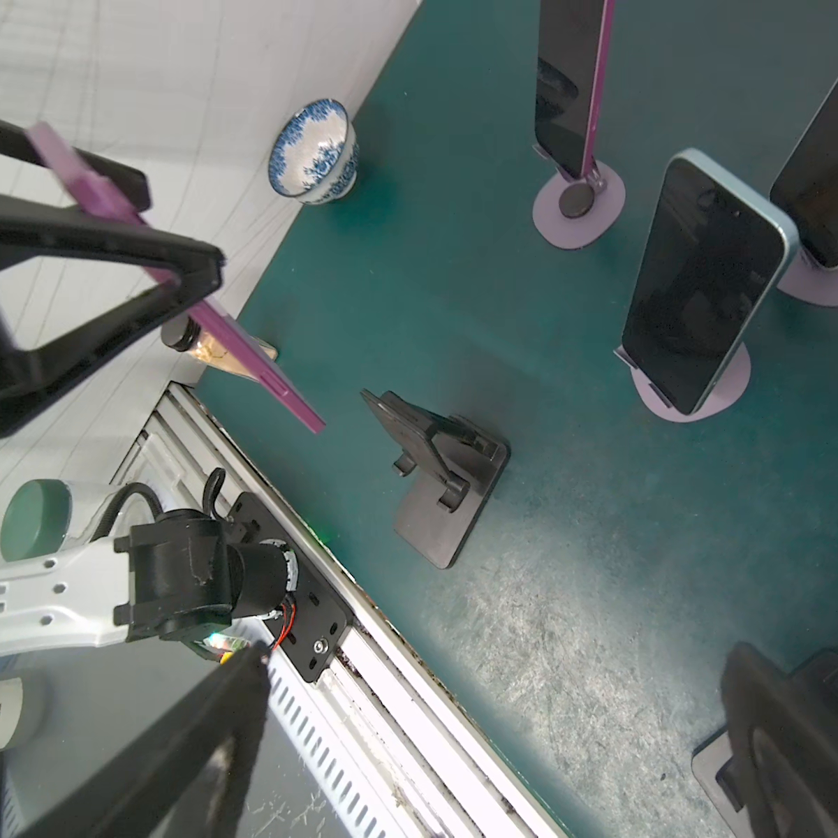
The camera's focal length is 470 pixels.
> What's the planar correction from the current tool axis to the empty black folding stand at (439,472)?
left: 0.039 meters, down: 0.111 meters
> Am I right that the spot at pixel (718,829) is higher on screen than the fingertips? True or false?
false
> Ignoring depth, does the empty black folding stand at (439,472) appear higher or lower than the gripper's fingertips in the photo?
higher
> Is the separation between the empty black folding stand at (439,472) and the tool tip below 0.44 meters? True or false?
true
